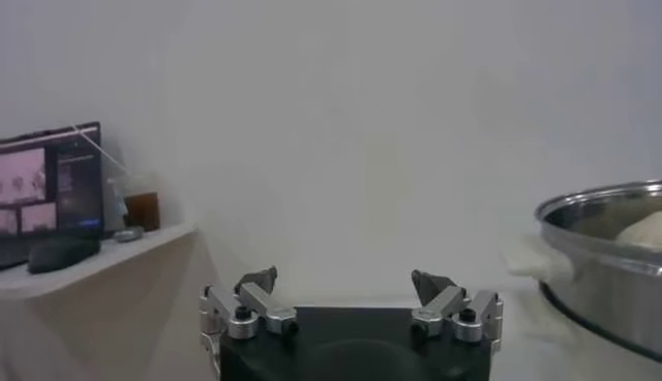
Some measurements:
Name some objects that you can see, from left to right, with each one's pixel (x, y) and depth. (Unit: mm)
black laptop: [51, 181], 781 mm
black computer mouse: [58, 253], 521 mm
small grey round object: [124, 235], 647 mm
silver metal pot: [613, 289], 236 mm

